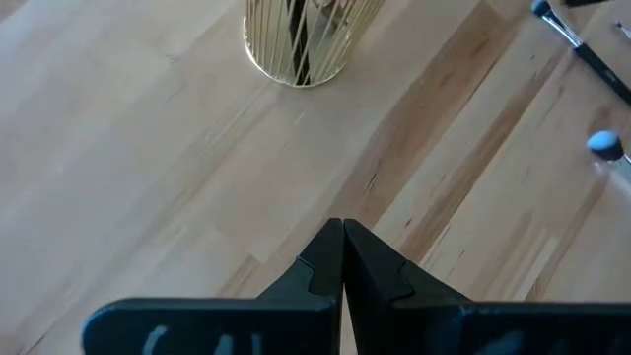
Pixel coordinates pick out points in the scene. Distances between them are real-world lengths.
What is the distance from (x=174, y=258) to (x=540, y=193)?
0.937ft

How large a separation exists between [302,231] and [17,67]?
20.6cm

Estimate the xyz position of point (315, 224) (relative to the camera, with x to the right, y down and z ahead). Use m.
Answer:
(-0.001, 0.030, 0.224)

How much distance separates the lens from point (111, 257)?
0.647ft

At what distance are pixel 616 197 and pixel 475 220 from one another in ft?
0.466

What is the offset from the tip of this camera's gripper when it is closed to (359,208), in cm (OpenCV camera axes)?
(2.0, 0.1, 12.1)

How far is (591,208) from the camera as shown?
0.887 ft

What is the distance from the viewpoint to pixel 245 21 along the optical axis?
22.6 centimetres

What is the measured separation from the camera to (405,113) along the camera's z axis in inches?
9.62

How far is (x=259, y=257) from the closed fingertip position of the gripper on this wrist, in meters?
0.120

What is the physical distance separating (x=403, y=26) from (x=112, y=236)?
25.7 centimetres

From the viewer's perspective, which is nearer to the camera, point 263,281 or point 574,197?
point 263,281

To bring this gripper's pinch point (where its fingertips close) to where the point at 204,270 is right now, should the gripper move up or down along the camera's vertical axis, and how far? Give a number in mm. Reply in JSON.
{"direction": "down", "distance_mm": 39}

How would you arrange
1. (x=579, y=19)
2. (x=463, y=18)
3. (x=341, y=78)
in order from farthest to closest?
(x=579, y=19)
(x=463, y=18)
(x=341, y=78)

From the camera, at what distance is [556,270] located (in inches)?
10.17

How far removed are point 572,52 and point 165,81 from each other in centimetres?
33.9

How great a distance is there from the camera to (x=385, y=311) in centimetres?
6.3

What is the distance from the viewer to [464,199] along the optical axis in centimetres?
24.8

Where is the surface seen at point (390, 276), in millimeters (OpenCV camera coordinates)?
(15, 20, 67)

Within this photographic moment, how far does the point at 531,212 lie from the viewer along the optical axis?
0.259 metres

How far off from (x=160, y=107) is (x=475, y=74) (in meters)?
0.242

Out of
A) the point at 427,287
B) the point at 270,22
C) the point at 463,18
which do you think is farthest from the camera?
the point at 463,18

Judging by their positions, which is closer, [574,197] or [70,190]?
[70,190]

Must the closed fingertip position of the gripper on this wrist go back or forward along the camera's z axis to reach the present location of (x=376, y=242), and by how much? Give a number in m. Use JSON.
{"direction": "back", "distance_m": 0.023}

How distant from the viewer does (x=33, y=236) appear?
19.0 cm

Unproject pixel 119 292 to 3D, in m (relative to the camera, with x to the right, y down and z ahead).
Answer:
(-0.123, 0.069, 0.197)
